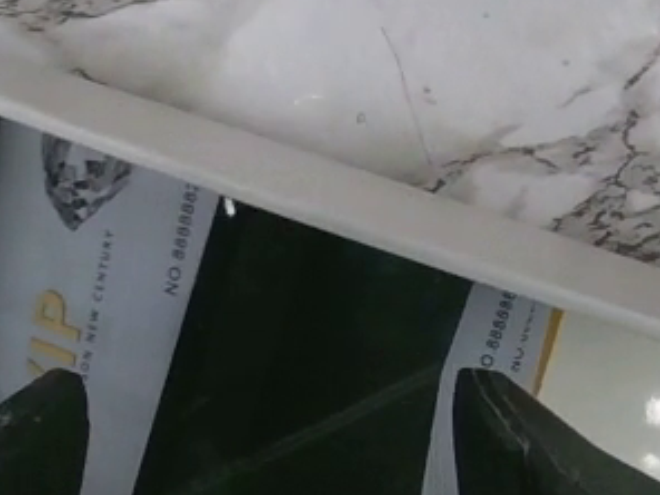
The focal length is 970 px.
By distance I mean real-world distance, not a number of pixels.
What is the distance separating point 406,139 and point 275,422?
6.8 cm

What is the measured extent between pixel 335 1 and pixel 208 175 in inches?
3.39

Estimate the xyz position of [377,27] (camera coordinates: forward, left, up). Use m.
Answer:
(0.210, -0.010, 0.047)

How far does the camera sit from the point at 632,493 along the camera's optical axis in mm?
94

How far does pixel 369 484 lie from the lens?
201mm

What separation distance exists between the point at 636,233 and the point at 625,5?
0.05m

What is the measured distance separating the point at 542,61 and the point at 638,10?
0.074 feet

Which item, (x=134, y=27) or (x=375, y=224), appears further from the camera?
(x=134, y=27)

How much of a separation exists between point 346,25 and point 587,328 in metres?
0.09

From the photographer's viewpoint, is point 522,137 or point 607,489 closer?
point 607,489

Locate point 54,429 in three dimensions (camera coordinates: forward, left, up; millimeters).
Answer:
(126, 36, -24)

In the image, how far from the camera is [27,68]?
207 mm

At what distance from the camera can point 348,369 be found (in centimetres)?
19.3

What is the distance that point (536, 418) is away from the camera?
12.1 centimetres

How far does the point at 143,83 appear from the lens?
215 millimetres

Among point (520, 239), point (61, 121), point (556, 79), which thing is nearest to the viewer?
point (61, 121)

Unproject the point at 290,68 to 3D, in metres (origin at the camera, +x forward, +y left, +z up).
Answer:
(0.213, 0.009, 0.039)

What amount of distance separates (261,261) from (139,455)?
5.1 centimetres

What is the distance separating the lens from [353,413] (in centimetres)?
19.6

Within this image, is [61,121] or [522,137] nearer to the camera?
[61,121]

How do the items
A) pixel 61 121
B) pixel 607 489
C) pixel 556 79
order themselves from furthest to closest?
pixel 556 79
pixel 61 121
pixel 607 489

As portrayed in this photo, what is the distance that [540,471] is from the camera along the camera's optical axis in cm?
10.1

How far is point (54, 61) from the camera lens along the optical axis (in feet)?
0.70
